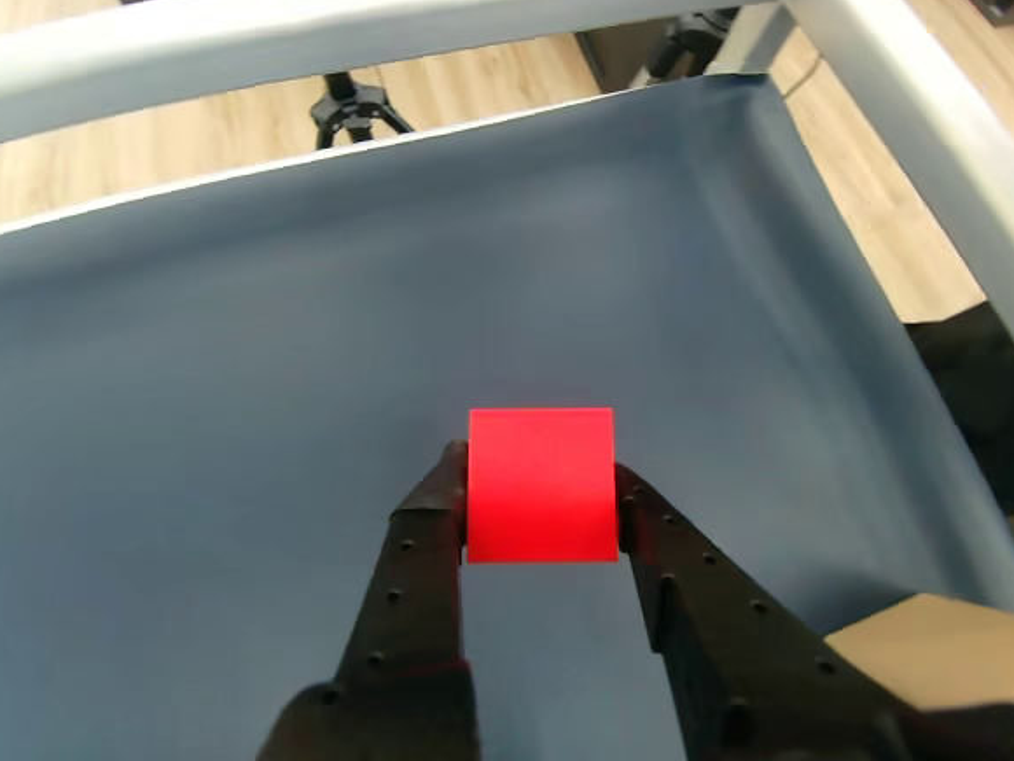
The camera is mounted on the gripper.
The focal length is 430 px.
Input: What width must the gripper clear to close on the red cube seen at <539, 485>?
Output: 3.9cm
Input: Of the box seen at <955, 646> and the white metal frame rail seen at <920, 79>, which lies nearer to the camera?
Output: the box
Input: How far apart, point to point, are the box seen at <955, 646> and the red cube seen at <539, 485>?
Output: 19.4cm
